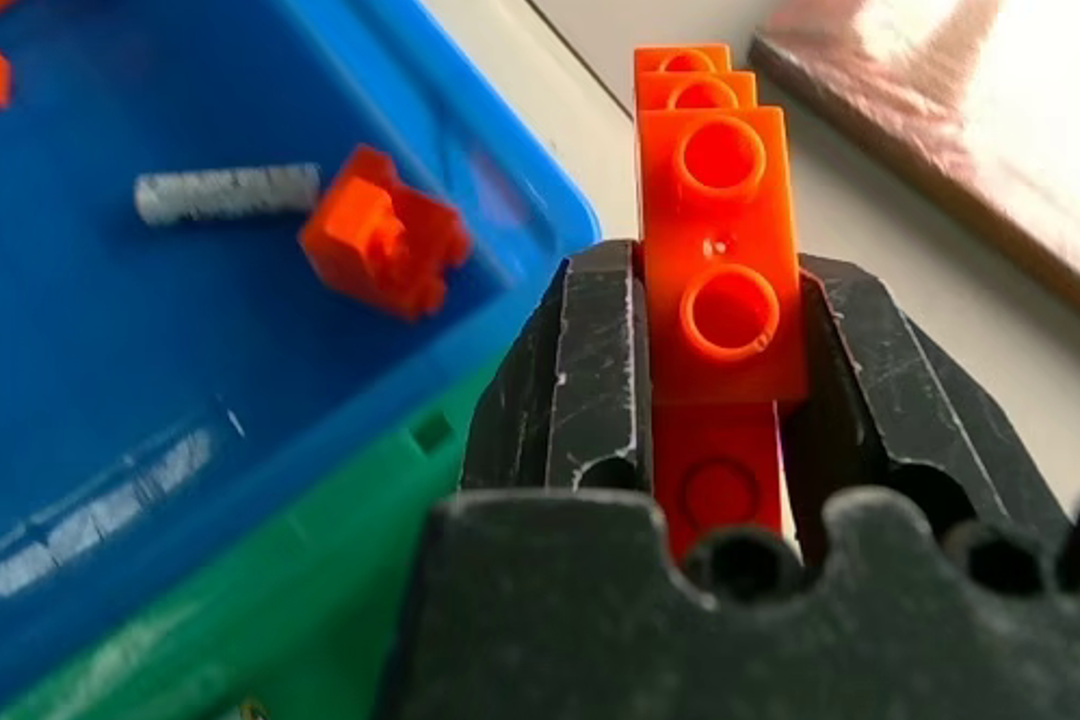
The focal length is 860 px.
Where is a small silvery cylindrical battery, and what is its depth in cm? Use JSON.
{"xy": [167, 200], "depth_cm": 22.7}
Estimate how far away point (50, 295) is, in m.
0.22
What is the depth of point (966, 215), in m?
0.24
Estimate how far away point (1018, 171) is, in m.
0.24
